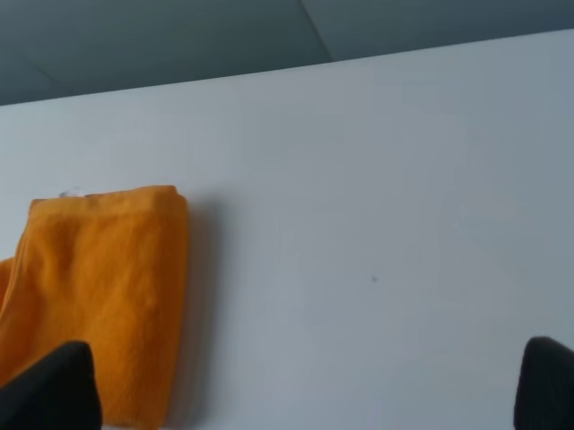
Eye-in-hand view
Q1. What is the depth value of the towel located at (94,300)? No need to be exact.
A1. Looks like 44 cm.

Q2. Distance from camera: which is greater, the spot at pixel (541,306) or the spot at pixel (140,151)?
A2. The spot at pixel (140,151) is farther.

Q3. distance from camera to the spot at pixel (159,167)? No need to be exact.
A3. The spot at pixel (159,167) sits about 51 cm away.

Q4. At what distance from the camera does the spot at pixel (47,302) appear? No need to be exact.
A4. The camera is 45 cm from the spot at pixel (47,302).

Q5. Could you check which is nearer to the camera, the spot at pixel (521,115) or the spot at pixel (50,159)?
A5. Should be the spot at pixel (521,115).

Q6. Depth to the spot at pixel (232,313), please. No need to be exact.
A6. The camera is 44 cm from the spot at pixel (232,313).

Q7. What is the Euclidean distance between the towel located at (94,300) and the spot at pixel (159,167)? No need to be exact.
A7. My estimate is 14 cm.

